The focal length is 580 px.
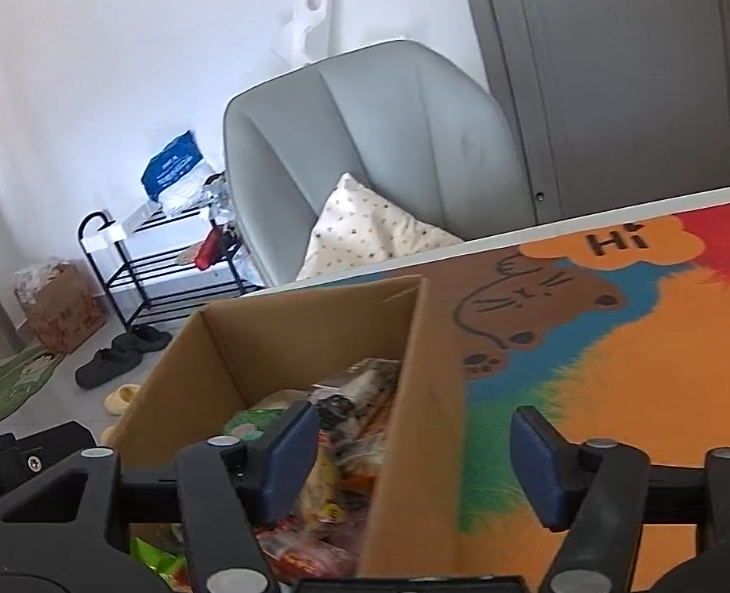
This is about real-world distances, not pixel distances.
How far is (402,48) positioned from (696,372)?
783mm

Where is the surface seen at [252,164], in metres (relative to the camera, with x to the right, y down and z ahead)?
(-0.168, -0.193, 0.837)

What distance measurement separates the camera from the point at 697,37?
1.55 m

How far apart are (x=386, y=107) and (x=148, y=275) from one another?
1.73 metres

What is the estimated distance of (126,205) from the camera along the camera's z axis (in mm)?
2228

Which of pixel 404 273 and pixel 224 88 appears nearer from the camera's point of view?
pixel 404 273

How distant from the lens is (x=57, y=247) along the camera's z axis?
7.876ft

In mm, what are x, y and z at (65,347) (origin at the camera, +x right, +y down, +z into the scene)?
(-1303, 230, 2302)

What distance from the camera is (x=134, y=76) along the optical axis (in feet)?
6.32

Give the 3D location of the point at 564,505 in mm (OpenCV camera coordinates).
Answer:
(32, 35, 88)

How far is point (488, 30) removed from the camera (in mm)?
1671

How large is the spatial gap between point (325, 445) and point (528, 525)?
11.1 centimetres

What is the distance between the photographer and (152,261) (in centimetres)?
230.0

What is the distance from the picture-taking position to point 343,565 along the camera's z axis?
23.5 cm

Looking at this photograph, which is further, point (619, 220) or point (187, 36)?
point (187, 36)

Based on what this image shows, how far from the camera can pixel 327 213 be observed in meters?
0.88

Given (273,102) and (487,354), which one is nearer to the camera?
(487,354)

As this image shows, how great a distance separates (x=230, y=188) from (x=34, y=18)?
5.782ft

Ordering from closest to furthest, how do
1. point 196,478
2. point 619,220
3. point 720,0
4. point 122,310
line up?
1. point 196,478
2. point 619,220
3. point 720,0
4. point 122,310

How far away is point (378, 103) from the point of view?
92.4 centimetres

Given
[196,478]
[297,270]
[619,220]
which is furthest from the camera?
[297,270]

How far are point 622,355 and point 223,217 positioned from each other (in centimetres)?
167.6

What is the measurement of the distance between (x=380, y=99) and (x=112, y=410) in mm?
1421
